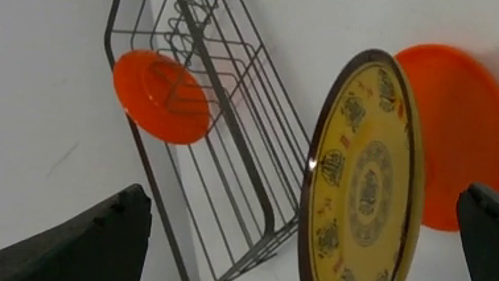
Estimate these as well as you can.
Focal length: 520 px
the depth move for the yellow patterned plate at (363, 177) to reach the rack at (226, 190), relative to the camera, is farther
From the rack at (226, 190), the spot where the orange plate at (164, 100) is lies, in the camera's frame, 5.4 centimetres to the left, 12.4 centimetres up and 11.6 centimetres back.
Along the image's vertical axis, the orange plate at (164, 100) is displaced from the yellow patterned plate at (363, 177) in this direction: up.
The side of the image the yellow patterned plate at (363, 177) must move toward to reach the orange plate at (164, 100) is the left.
